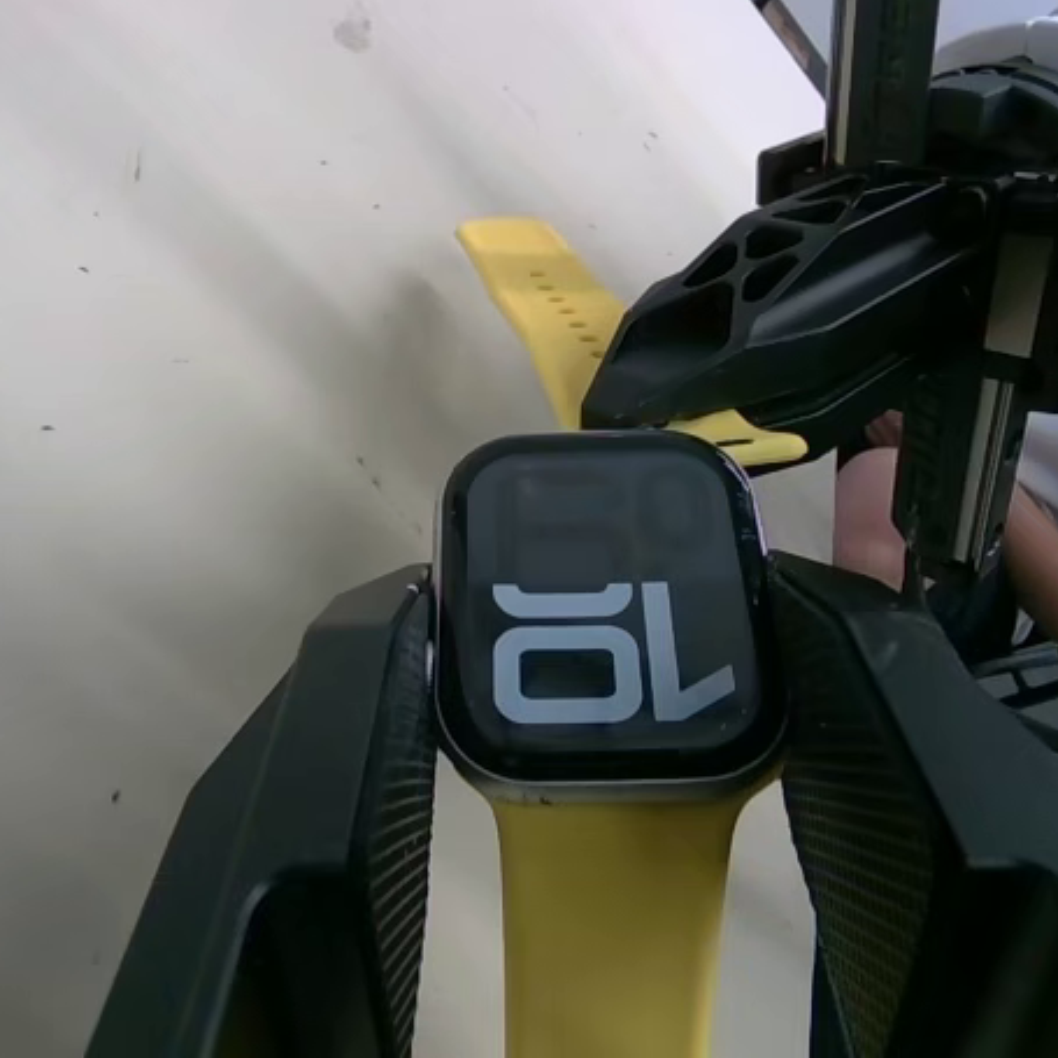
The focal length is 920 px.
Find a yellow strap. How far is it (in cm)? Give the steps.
Position in the image: (615, 889)
Endpoints: (505, 933), (719, 925)
Size in the image = √((719 - 505)² + (933 - 925)²) = 214 px
Actual size ≈ 2.1 cm
Depth = focal length · actual size / size in the image = 920 · 2.1 / 214 = 9.0 cm
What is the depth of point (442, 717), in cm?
8.5
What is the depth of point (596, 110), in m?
0.288
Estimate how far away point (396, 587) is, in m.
0.092
